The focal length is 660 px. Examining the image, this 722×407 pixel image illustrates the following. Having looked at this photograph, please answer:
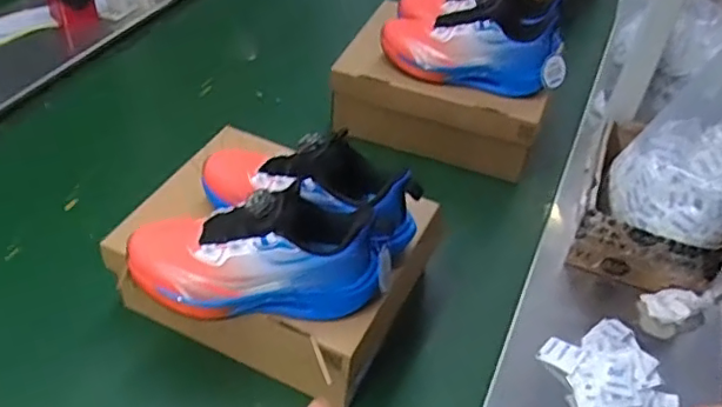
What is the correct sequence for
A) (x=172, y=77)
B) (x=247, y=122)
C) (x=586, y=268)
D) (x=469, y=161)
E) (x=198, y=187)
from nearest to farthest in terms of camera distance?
1. (x=198, y=187)
2. (x=586, y=268)
3. (x=469, y=161)
4. (x=247, y=122)
5. (x=172, y=77)

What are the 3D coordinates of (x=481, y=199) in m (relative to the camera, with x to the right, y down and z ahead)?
(0.179, -0.006, 0.973)

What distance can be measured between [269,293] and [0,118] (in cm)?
68.5

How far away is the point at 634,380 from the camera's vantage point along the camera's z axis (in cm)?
70.3

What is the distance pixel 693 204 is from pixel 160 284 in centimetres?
60.9

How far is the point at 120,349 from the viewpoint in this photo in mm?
733

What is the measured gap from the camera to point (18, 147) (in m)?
1.049

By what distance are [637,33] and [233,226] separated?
0.640 m

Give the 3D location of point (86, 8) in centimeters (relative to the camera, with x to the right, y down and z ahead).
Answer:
(-51.3, -36.3, 122.3)

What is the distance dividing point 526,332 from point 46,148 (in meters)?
0.811

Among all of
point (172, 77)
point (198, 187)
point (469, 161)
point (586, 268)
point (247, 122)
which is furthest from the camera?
point (172, 77)

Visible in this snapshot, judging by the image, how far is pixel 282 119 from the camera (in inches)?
44.29

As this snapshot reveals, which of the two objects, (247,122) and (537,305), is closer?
(537,305)

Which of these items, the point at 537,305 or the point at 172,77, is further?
the point at 172,77

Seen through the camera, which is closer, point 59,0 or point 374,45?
point 374,45

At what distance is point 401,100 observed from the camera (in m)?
0.991

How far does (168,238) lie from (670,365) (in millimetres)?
614

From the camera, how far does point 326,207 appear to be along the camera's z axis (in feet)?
2.136

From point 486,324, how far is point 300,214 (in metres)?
0.409

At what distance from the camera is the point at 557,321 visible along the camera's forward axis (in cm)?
89.7

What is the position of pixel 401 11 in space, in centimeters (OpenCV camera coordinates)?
(6.5, -30.6, 104.3)

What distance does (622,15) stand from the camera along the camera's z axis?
933mm

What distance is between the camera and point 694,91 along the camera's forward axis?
90.6cm
